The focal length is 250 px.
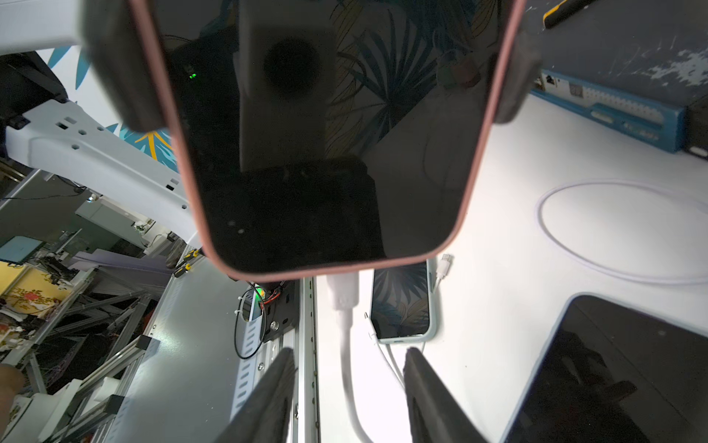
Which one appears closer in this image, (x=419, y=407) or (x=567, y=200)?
(x=419, y=407)

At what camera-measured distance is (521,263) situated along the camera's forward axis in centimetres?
22.6

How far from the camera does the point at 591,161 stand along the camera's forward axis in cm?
23.9

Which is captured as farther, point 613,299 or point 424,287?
point 424,287

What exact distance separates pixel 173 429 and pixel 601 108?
676mm

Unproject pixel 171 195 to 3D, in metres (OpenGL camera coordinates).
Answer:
(-0.189, 0.023, -0.265)

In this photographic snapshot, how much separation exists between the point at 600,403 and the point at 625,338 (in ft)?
0.14

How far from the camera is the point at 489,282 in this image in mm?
234

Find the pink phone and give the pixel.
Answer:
[326,154]

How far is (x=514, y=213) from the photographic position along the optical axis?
0.26 m

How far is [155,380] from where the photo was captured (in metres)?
0.50

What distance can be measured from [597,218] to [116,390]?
936mm

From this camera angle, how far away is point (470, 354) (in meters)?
0.21

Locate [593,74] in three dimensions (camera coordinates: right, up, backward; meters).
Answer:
(0.238, 0.130, -0.240)

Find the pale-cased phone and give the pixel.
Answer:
(402, 303)

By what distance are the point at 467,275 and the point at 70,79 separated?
30.87 inches

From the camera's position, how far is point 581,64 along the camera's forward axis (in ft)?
0.84

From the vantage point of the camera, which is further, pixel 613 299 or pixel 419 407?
pixel 613 299

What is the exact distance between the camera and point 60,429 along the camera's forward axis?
61.1cm
